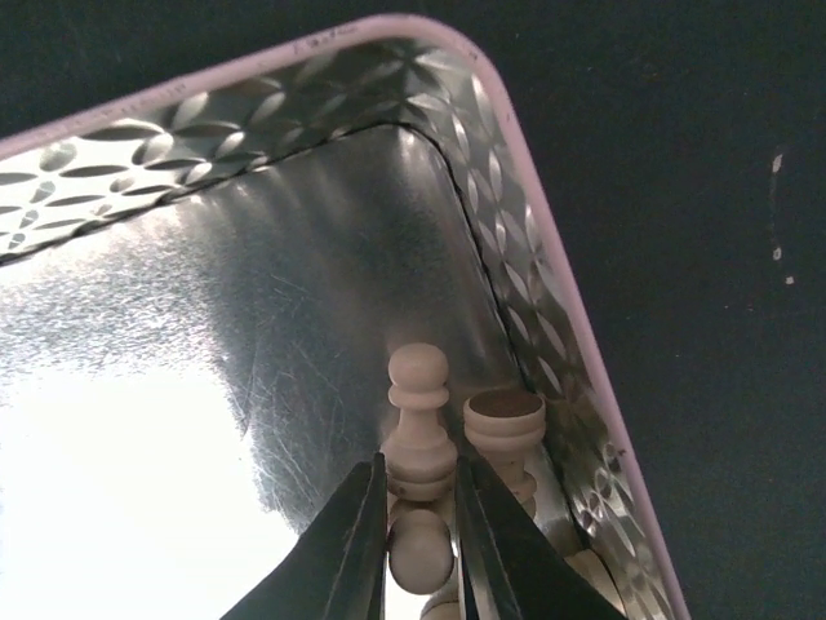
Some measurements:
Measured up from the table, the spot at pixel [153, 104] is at 1.9 inches.
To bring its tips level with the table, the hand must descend 0.7 inches.
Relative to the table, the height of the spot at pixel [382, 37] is 1.9 inches.
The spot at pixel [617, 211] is 0.0 inches above the table.
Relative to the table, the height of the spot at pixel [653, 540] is 1.9 inches.
